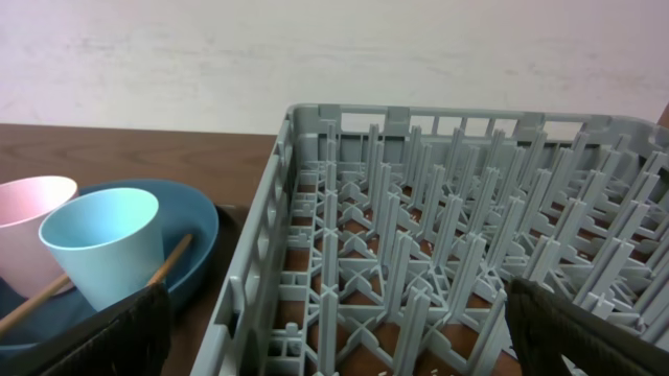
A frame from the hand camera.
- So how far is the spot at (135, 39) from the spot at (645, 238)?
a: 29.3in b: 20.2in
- a
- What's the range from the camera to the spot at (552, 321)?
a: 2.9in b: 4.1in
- a
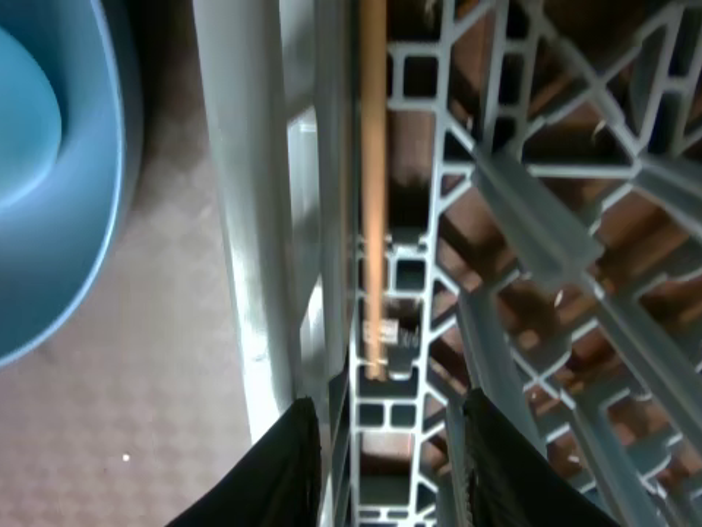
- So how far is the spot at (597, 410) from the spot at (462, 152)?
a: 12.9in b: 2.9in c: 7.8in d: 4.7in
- d
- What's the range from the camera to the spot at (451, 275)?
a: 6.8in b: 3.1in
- a
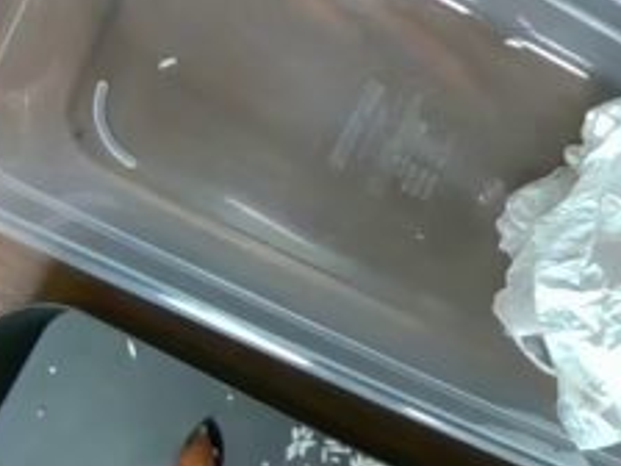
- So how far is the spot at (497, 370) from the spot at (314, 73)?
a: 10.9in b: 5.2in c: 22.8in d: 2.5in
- b
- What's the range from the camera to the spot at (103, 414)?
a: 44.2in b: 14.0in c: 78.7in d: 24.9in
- b
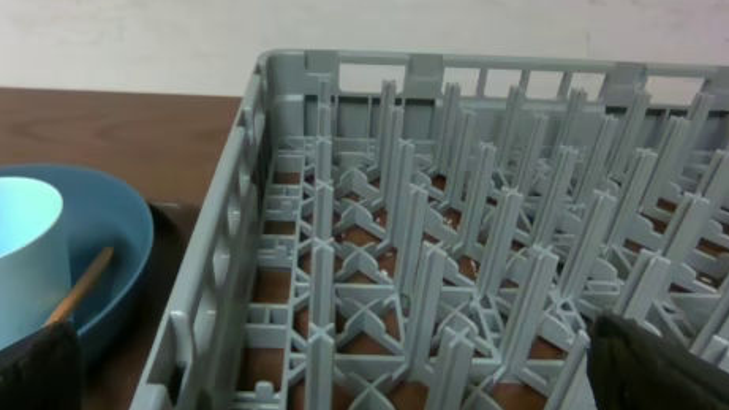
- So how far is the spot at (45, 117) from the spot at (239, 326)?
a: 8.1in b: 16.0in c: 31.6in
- b
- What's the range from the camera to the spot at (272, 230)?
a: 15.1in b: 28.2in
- a
